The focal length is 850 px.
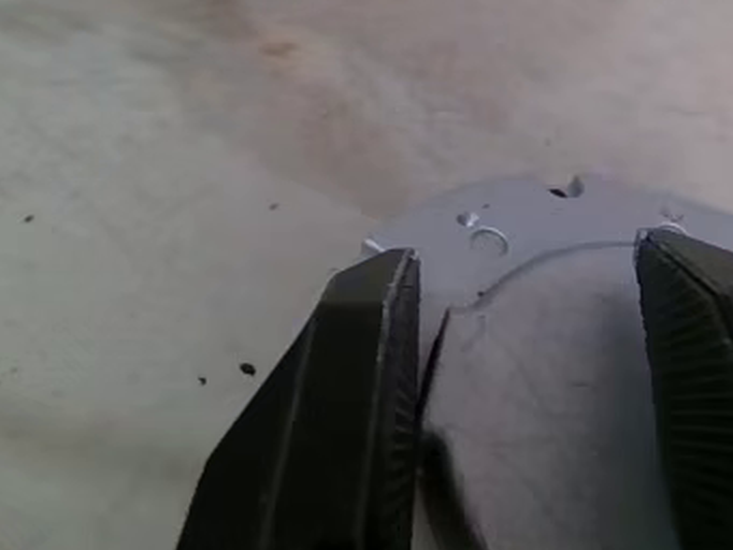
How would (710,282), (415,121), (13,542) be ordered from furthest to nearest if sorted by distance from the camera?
1. (415,121)
2. (13,542)
3. (710,282)

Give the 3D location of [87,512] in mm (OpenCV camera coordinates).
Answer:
(-38, 33, 125)

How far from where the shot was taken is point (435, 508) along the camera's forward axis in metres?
0.089

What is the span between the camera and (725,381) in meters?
0.069

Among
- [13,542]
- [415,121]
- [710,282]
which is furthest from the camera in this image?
[415,121]

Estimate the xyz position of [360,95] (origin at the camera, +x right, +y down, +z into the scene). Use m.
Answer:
(-0.001, -0.039, 0.181)

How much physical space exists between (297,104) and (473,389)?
10.2 centimetres

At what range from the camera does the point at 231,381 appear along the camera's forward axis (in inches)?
5.45

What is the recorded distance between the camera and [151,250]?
15.1 cm

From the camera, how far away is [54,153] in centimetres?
16.1

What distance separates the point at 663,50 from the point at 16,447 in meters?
0.169

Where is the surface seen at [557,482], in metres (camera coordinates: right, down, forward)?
(0.019, 0.021, 0.086)

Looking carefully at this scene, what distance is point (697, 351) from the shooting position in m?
0.077

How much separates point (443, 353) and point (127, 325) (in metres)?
0.067

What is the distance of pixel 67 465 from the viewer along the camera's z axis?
0.128m

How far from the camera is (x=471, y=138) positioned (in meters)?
0.179

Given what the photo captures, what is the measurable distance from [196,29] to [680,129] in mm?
112

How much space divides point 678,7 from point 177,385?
167 millimetres

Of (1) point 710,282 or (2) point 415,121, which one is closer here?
(1) point 710,282

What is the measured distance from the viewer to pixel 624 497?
8.5 centimetres

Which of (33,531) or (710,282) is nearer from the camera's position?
(710,282)

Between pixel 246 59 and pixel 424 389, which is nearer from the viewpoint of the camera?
pixel 424 389

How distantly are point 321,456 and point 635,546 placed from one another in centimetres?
3.7
